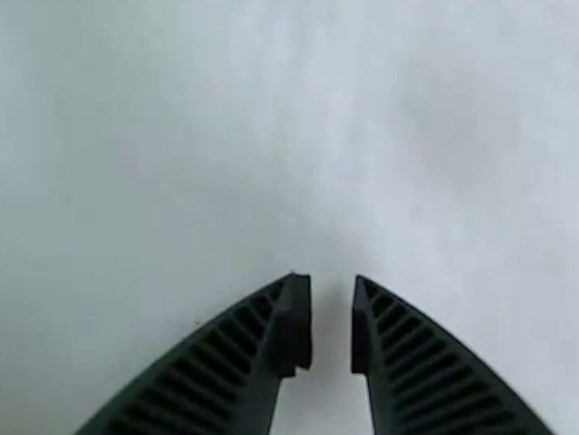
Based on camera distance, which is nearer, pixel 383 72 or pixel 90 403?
pixel 383 72

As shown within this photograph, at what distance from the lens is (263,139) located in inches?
5.40

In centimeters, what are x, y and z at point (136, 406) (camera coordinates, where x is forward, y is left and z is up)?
(9.5, 2.2, -2.7)

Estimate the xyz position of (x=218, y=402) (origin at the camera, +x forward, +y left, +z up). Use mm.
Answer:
(97, 11, -28)

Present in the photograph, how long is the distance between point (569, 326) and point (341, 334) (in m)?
0.047

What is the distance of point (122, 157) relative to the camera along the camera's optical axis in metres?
0.147

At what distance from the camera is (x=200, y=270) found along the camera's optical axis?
0.144 meters

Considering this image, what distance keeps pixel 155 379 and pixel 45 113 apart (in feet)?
0.260

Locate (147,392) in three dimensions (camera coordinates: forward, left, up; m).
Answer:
(0.098, 0.021, -0.026)

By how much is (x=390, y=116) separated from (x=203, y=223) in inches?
1.88

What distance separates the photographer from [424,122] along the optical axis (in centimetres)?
12.7

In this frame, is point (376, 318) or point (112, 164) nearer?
point (376, 318)

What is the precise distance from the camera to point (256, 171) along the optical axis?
0.138m

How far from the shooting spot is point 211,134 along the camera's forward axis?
0.141m

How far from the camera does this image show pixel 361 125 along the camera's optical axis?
0.131 meters

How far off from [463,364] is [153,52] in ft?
0.309

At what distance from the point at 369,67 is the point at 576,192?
0.049 meters

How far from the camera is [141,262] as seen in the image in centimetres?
14.7

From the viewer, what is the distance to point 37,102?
151 millimetres

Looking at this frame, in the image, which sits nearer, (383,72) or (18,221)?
(383,72)
